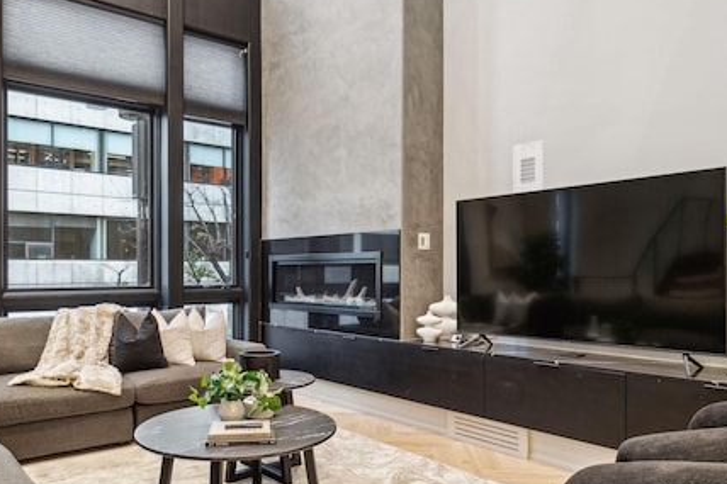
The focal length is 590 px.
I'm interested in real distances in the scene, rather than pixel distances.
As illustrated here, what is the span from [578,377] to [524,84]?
206 cm

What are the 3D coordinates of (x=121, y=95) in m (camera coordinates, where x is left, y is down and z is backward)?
(2.05, -1.23, -4.90)

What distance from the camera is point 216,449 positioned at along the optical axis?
2281mm

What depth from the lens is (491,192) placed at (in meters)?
4.39

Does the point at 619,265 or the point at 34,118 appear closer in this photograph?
the point at 619,265

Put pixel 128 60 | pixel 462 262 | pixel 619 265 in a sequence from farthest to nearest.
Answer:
pixel 128 60 > pixel 462 262 > pixel 619 265

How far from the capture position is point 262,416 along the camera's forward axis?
8.63 feet

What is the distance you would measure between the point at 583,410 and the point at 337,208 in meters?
2.54

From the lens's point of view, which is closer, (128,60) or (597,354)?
(597,354)

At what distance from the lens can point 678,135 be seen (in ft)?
11.3

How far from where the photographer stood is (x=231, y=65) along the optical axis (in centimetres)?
568

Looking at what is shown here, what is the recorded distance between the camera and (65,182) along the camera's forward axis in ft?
15.4

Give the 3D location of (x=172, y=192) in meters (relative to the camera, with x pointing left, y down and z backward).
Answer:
(1.68, -0.43, -5.09)

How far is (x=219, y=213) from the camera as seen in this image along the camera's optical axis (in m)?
5.63

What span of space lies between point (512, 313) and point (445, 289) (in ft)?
2.89

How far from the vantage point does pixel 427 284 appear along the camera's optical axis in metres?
4.58

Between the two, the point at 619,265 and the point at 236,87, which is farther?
the point at 236,87

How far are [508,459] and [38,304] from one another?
3.59m

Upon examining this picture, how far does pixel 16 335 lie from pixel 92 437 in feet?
3.04

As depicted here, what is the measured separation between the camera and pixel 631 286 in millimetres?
3311

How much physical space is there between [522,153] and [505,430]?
1.87 metres

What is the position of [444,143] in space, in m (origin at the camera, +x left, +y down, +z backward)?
(-0.63, -0.77, -4.73)

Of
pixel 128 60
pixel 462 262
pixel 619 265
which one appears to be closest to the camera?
pixel 619 265
